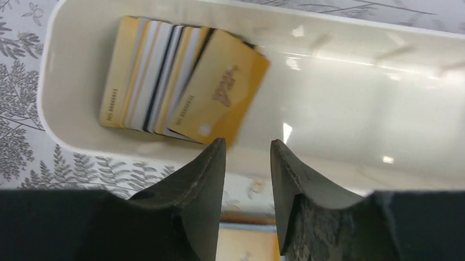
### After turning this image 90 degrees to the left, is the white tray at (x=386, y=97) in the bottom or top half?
top

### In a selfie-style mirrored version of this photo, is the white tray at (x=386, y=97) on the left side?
yes

